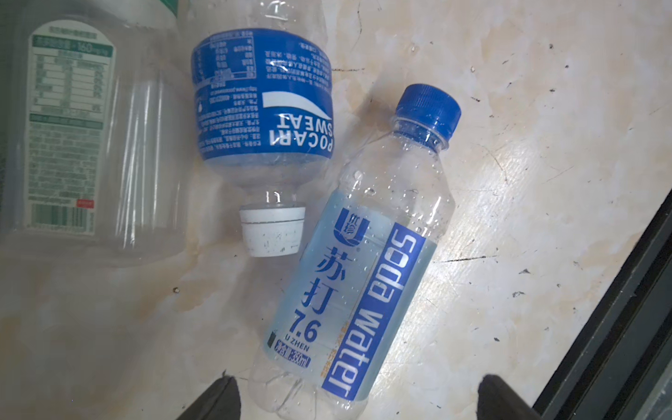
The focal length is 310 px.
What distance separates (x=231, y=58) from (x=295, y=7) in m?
0.04

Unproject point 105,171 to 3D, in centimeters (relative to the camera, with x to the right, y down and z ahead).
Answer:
(-9.0, -1.4, 13.0)

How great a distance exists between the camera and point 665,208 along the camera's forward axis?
7.88 inches

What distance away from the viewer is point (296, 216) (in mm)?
149

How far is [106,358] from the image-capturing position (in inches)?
7.40

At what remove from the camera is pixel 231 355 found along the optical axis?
0.625 ft

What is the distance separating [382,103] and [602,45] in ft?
0.49

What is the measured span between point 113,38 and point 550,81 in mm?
234

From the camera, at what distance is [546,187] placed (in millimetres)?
196

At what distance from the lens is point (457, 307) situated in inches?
7.68

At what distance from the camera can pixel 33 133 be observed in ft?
0.42

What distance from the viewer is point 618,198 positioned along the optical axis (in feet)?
0.65

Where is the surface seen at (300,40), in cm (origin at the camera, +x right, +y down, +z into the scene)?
(-1.4, -6.5, 13.2)

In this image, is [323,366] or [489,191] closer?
[323,366]

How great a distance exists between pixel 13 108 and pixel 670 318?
374 millimetres

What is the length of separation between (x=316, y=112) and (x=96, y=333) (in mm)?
174

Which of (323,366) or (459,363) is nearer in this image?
(323,366)

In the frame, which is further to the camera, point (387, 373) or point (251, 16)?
point (387, 373)

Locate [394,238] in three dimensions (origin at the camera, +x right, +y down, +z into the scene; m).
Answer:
(0.026, 0.012, 0.136)

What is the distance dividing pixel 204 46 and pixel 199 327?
0.14 meters

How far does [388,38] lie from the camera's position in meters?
0.19
